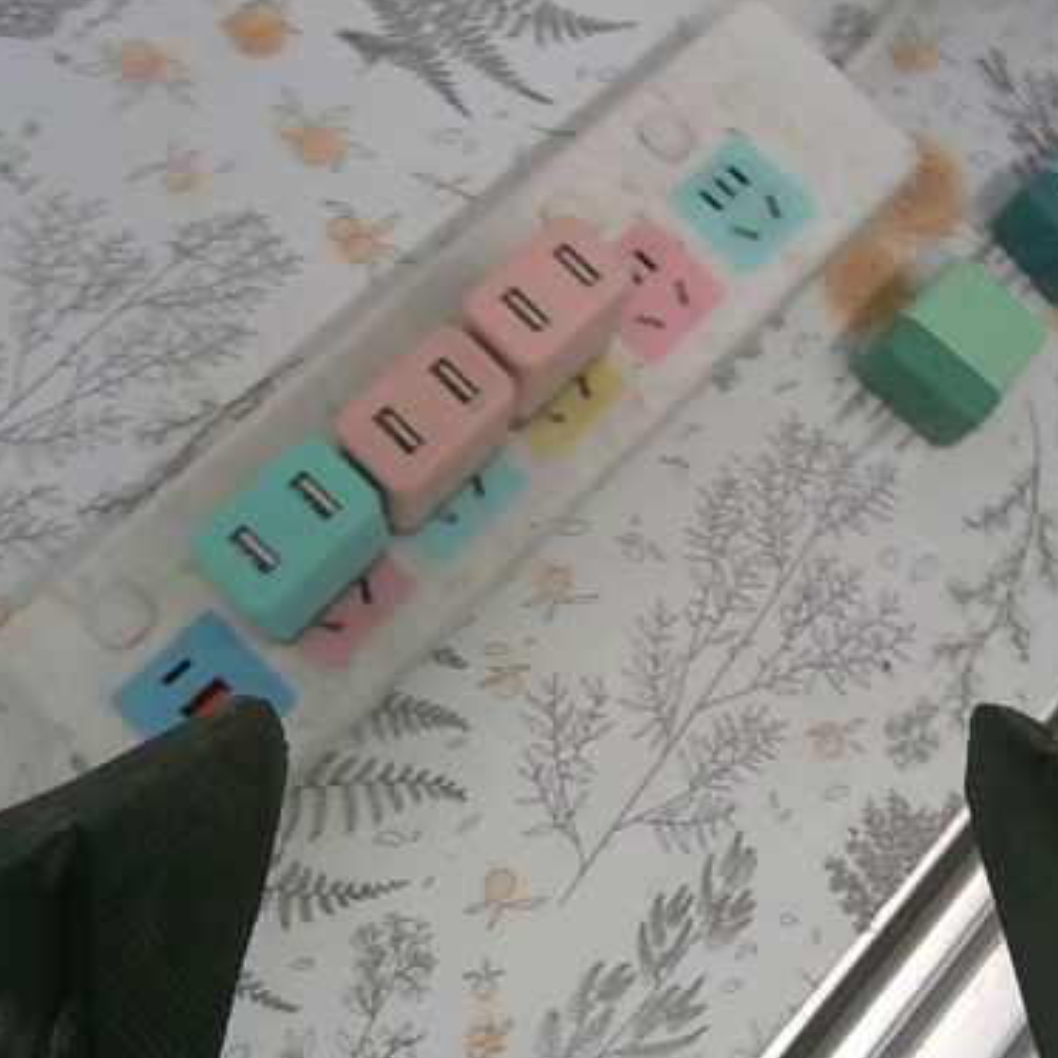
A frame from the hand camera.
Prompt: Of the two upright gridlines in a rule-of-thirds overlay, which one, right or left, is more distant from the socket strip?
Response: right

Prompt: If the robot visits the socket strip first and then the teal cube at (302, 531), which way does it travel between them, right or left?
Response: right

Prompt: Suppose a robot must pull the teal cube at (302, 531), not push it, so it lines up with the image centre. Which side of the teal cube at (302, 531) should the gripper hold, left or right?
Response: right

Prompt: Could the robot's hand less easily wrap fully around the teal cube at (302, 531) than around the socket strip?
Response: no

